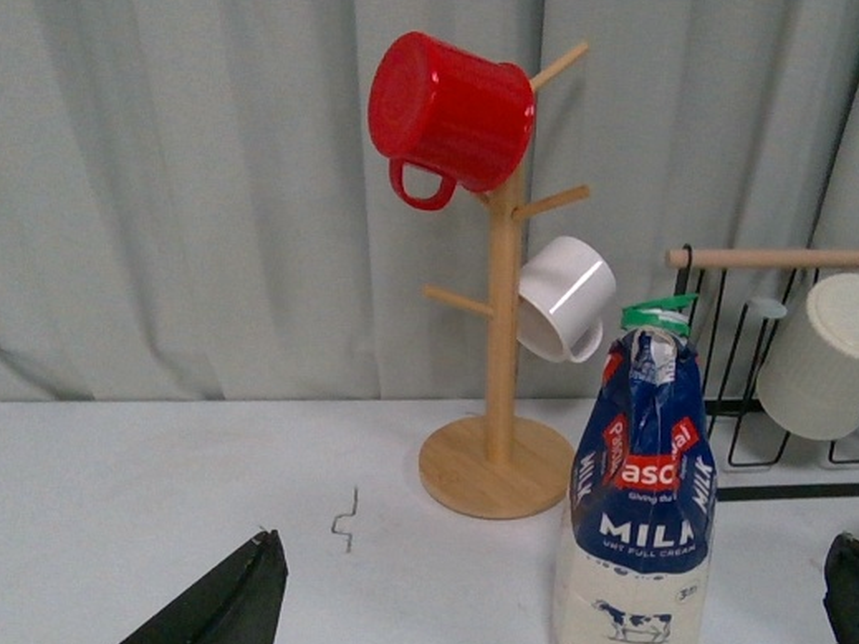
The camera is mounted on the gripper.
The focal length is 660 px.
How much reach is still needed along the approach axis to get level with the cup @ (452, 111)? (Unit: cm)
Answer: 29.5 centimeters
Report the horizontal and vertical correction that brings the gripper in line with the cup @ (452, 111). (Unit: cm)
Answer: left by 2.4 centimeters, up by 2.7 centimeters
